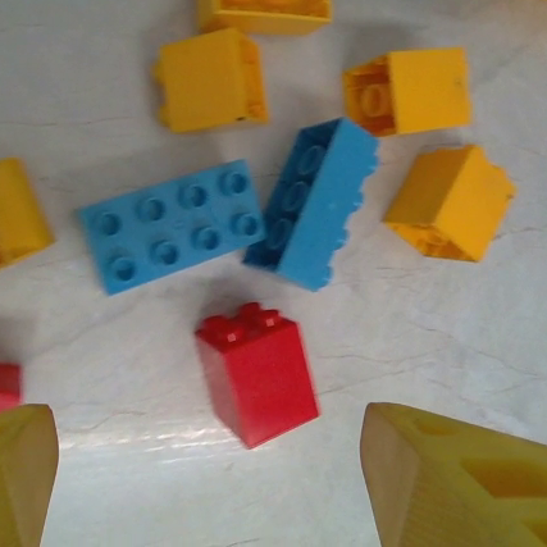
**Poking the yellow brick at (404, 92) so it drifts away from the red block at (253, 354): left or right side, as the camera sees it?
[A] right
[B] left**
B

**If the yellow brick at (404, 92) and the red block at (253, 354) are sorted by x with reverse=False, which ends up last, the yellow brick at (404, 92) or the red block at (253, 354)?
[A] the red block
[B] the yellow brick**
B

